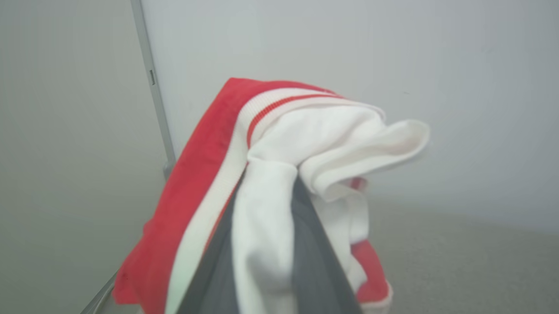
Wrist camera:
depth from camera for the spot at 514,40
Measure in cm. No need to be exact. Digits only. 37
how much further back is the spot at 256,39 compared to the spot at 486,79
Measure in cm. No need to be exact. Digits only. 11
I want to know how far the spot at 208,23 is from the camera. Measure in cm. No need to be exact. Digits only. 54
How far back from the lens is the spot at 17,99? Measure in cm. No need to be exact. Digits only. 36
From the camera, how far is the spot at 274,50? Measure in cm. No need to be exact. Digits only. 52
